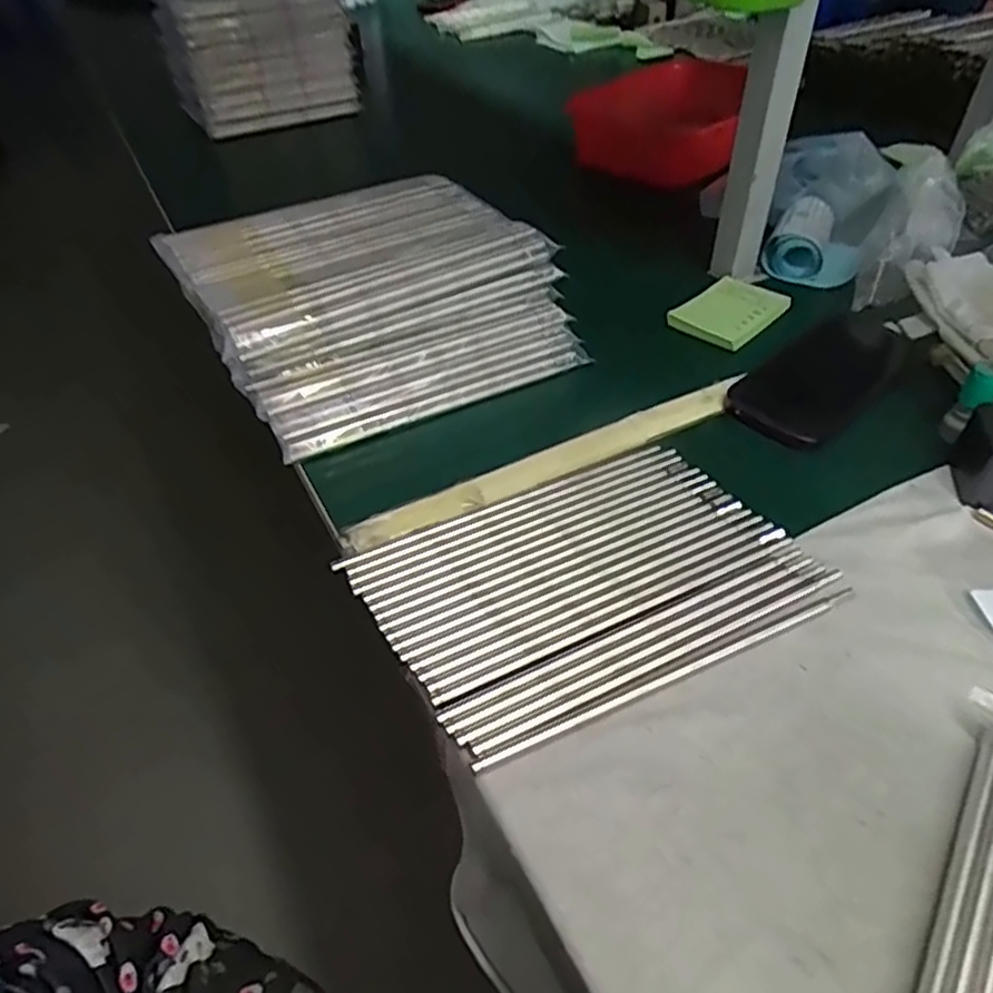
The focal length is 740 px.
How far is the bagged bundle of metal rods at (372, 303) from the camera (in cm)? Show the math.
Endpoints: (221, 356), (558, 245)
True span ≈ 28.3 cm
Span in pixels = √((558 - 221)² + (356 - 245)²) = 355 px
Depth = focal length · true span / span in pixels = 740 · 28.3 / 355 = 59.0 cm
